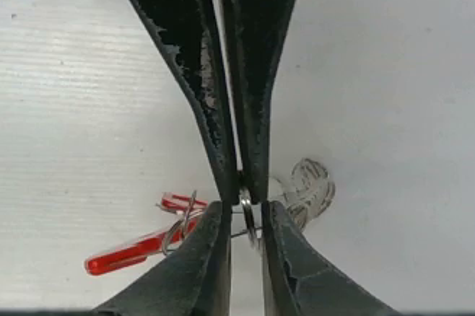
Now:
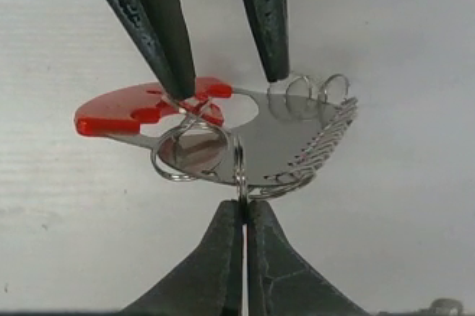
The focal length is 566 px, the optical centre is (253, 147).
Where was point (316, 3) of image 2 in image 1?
[312, 134]
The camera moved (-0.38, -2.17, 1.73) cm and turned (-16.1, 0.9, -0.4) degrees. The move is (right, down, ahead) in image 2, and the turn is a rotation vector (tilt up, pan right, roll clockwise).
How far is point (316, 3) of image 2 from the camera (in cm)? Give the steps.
Match in image 1: (312, 134)
Lens distortion: small
Corrected for the turn = (312, 134) rotated by (16.1, -0.9, 0.4) degrees = (306, -30)
Parallax in y = -30 - 3 = -33 px
Pixels from centre = -30 - 147 = -177 px
Depth = (focal length * move down - pixels from centre * move ahead) / parallax = (566 * (-2.17) - (-177) * 1.73) / (-33) = (-1228.22 - (-306.21)) / (-33) = -922.01 / (-33) = 27.9 cm
